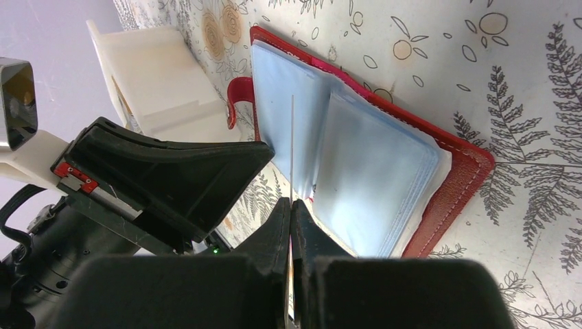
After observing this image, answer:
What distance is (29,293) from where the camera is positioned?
0.177 m

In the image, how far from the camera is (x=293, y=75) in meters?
0.168

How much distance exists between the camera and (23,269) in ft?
0.581

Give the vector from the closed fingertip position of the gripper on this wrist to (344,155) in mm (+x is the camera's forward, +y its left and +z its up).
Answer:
(9, -28, 25)

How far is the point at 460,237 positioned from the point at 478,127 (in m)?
0.054

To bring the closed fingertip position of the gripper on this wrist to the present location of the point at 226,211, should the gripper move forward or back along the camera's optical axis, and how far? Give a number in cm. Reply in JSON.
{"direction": "forward", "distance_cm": 7.3}

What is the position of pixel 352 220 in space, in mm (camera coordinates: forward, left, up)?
(174, -34, -31)

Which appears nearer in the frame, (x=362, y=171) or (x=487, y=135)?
(x=487, y=135)

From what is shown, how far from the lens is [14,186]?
545mm

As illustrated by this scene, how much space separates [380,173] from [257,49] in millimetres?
107

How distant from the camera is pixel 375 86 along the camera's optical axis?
140 mm

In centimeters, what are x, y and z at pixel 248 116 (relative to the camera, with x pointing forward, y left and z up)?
(25.8, 3.9, 4.5)

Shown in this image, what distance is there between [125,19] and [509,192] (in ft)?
1.858

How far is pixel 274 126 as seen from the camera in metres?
0.208

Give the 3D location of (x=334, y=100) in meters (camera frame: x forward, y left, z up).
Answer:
(0.148, -0.020, 0.034)

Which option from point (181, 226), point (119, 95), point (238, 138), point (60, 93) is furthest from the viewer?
point (60, 93)

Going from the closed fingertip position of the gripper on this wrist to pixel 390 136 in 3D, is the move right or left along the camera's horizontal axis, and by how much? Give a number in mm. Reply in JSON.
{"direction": "right", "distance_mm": 42}

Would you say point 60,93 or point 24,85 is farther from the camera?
point 60,93

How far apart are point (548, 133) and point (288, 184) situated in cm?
17.8

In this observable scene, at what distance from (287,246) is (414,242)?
96mm

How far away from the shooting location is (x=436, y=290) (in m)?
0.031

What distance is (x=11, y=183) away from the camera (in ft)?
1.774

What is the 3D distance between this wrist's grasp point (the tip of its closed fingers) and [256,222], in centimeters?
21.2

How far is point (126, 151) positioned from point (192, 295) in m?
0.170

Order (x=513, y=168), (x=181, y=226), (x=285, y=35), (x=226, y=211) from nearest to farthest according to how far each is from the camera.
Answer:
1. (x=513, y=168)
2. (x=285, y=35)
3. (x=181, y=226)
4. (x=226, y=211)

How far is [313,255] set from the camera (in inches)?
3.06

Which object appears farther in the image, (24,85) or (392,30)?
(24,85)
